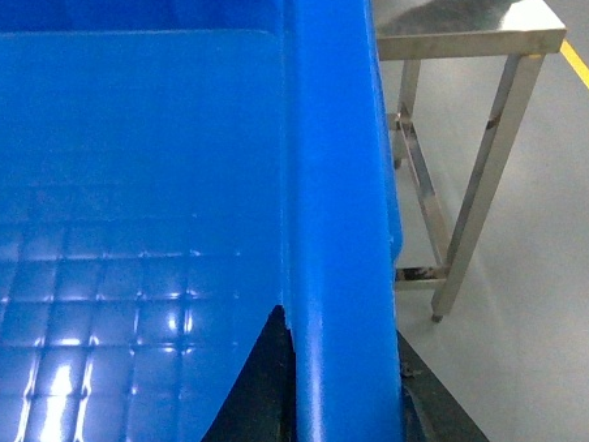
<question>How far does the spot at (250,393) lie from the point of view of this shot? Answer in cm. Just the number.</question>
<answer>7.6</answer>
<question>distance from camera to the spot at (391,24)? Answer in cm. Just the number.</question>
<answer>73.5</answer>
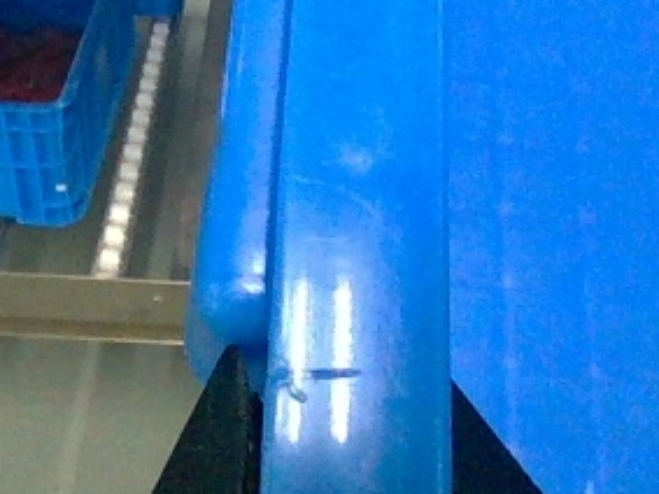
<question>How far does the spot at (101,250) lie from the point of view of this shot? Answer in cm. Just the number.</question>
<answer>100.5</answer>
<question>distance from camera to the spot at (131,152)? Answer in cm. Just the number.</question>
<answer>113.0</answer>
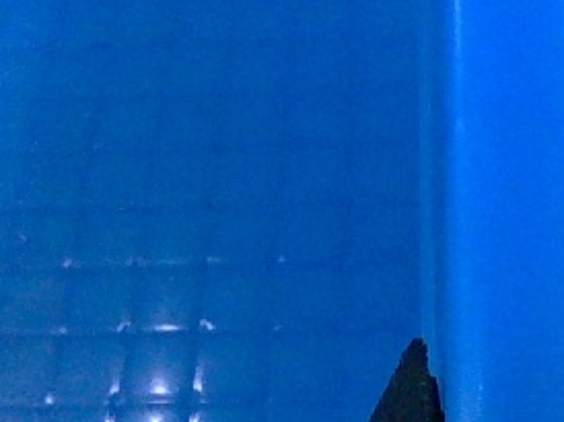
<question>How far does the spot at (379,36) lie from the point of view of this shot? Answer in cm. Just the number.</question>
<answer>28.7</answer>
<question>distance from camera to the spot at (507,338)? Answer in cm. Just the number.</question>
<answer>7.9</answer>
